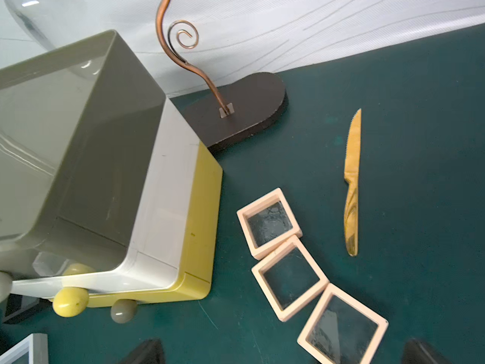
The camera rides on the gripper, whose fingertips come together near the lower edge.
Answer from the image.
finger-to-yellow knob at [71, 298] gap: 26.4 cm
